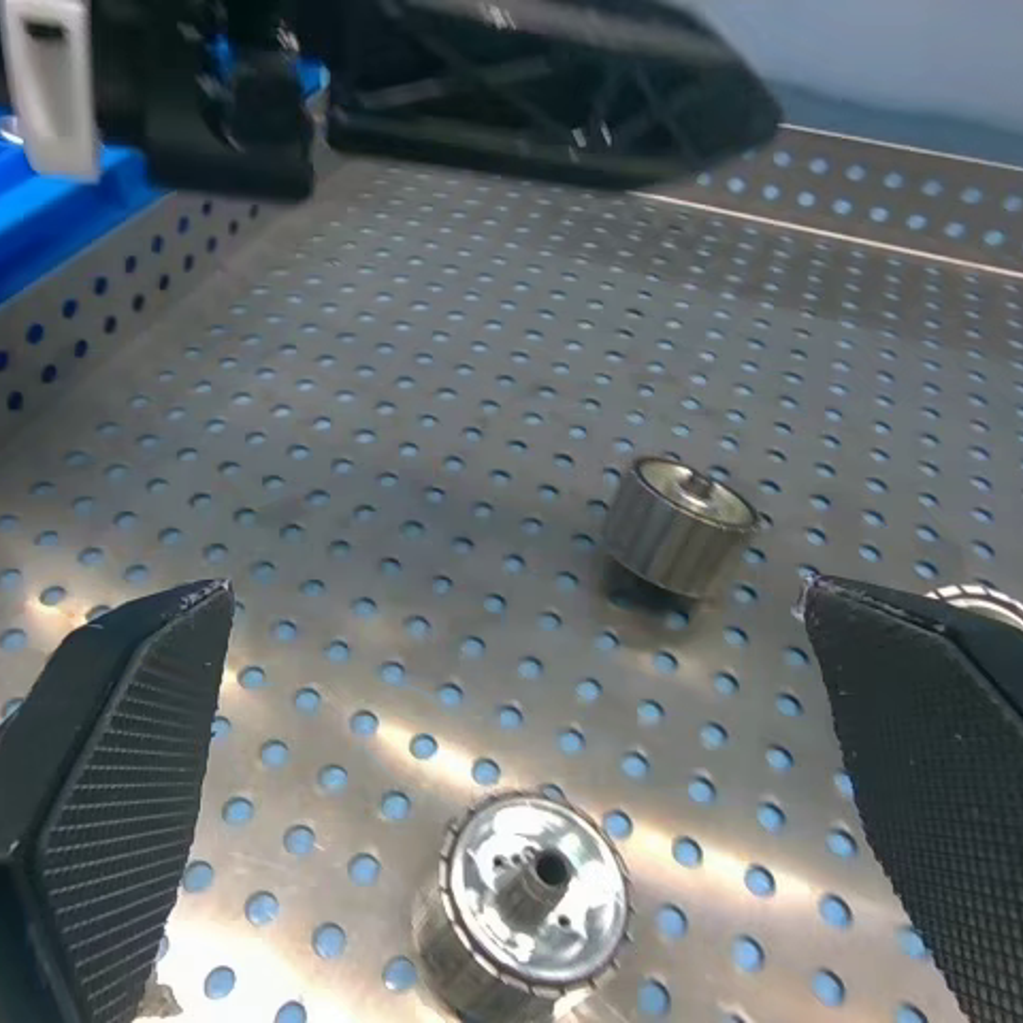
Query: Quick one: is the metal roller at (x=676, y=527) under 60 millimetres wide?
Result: yes
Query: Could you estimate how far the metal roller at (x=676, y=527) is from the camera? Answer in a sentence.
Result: From where the picture was taken, the metal roller at (x=676, y=527) is about 9.3 inches away.
